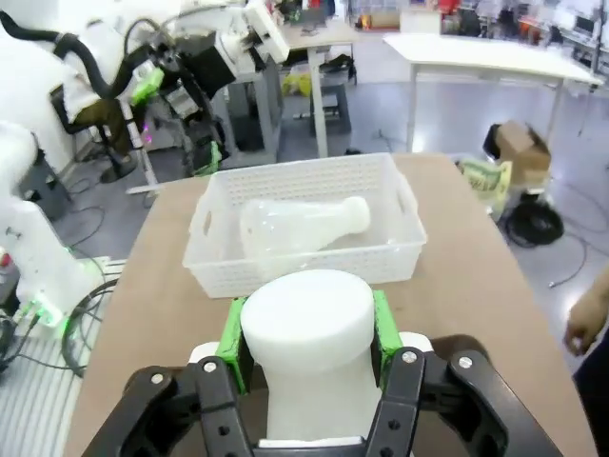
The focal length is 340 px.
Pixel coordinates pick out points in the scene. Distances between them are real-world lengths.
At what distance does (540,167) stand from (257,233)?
75.65 inches

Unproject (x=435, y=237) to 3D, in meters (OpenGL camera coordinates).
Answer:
(0.189, -0.001, -0.479)

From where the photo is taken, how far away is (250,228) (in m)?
0.419

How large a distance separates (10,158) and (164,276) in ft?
1.193

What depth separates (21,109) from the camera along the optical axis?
2085 millimetres

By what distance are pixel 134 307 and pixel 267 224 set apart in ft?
0.750

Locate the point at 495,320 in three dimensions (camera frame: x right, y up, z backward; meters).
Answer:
(0.227, -0.100, -0.361)

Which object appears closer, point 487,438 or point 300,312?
point 487,438

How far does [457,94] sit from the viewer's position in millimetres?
3287

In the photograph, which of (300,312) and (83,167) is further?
(83,167)

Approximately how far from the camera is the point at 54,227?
2.132m

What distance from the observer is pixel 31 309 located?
550mm

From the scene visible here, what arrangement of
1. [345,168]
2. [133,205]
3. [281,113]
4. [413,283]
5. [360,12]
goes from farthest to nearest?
[360,12]
[281,113]
[133,205]
[345,168]
[413,283]

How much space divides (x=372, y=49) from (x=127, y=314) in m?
5.503

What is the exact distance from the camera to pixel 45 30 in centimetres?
32.3

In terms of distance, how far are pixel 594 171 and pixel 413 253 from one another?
9.215 ft

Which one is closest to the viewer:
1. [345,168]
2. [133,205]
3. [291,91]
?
[345,168]

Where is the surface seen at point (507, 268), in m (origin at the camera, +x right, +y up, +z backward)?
(0.277, -0.044, -0.416)

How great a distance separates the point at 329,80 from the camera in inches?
117.95

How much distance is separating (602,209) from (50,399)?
2.820 metres

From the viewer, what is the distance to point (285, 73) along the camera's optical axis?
3517 mm

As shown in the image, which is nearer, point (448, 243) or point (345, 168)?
point (448, 243)

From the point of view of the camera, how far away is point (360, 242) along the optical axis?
0.489 meters
